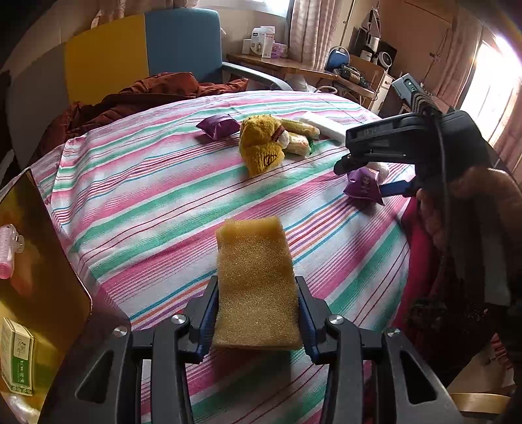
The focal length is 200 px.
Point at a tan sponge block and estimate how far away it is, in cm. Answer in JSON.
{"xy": [258, 315], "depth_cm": 9.3}
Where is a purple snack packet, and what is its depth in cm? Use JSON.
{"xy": [220, 125], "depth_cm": 26.2}
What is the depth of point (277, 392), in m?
0.103
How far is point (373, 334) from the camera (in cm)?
6.6
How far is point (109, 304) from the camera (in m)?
0.118
